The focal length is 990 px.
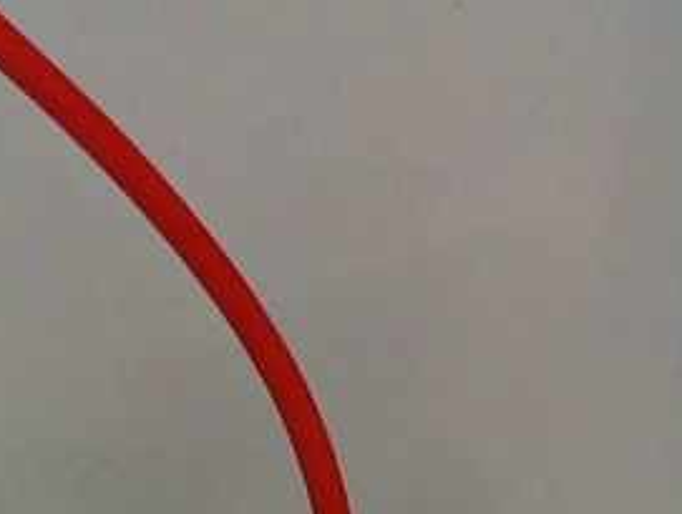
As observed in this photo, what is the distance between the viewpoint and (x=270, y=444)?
124 millimetres

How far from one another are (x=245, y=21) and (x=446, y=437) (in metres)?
0.060

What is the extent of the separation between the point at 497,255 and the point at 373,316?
0.018 meters

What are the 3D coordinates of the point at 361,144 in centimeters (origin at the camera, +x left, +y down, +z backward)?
(-0.3, -1.5, -12.8)

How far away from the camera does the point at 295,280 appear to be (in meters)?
0.126

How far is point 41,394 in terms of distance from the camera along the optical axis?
12.4 centimetres

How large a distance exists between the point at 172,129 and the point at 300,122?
0.054 ft

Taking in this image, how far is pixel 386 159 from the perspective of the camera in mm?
128

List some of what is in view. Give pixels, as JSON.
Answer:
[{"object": "red cable", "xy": [134, 165]}]

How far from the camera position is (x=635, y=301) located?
12.8cm

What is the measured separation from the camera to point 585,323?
5.01 inches

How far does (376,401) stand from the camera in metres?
0.125

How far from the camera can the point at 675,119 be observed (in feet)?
0.427

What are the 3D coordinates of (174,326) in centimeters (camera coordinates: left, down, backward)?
(2.1, 0.9, -12.5)
